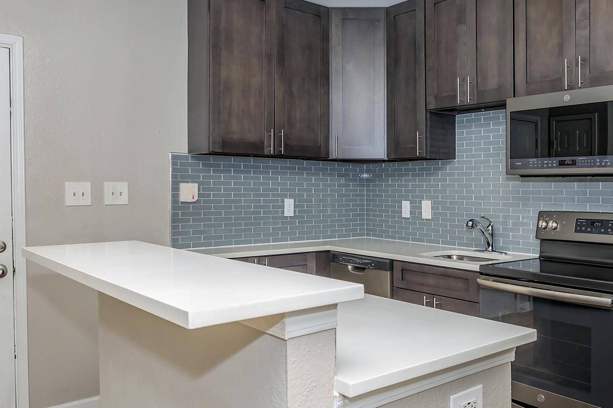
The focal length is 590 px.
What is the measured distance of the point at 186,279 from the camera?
1282 millimetres

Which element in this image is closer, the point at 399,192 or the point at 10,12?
the point at 10,12

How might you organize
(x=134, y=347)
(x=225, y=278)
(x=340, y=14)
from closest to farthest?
(x=225, y=278) → (x=134, y=347) → (x=340, y=14)

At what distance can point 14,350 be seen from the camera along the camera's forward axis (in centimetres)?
324

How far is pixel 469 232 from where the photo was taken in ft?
12.4

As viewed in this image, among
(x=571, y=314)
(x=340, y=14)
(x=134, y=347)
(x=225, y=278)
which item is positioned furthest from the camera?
(x=340, y=14)

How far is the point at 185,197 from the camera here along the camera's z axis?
3773mm

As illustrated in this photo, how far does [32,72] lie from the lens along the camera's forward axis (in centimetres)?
327

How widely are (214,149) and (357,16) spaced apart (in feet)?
4.46

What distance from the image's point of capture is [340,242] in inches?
171

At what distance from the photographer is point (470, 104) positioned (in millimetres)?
3404

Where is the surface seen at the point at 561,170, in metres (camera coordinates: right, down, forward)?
(1.29, -0.17, 2.85)

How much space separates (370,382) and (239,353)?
29cm

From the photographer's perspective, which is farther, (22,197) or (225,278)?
(22,197)

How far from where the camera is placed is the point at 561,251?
124 inches

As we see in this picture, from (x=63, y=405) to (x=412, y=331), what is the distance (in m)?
2.59

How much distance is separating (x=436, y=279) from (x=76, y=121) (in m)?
2.16

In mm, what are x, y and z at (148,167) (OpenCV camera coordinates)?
(-922, -210, 3632)

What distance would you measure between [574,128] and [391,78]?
1444 millimetres

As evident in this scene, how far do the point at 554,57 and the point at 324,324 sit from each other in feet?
7.86

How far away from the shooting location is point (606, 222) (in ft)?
9.63

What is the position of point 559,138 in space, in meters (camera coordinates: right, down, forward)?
(1.28, -0.33, 2.86)

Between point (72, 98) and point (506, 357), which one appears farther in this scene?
point (72, 98)
